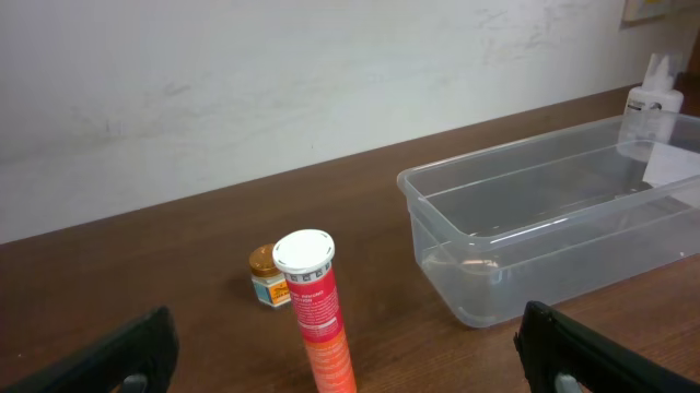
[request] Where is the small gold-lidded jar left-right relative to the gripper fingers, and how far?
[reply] 0.077 m to the left
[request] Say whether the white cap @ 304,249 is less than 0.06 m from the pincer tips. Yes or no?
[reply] no
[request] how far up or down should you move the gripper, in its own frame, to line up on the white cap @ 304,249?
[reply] 0.033 m down
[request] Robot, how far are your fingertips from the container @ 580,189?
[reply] 0.411 m
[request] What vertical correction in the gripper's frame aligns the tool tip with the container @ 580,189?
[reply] 0.098 m down
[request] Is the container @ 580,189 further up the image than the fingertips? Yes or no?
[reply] yes
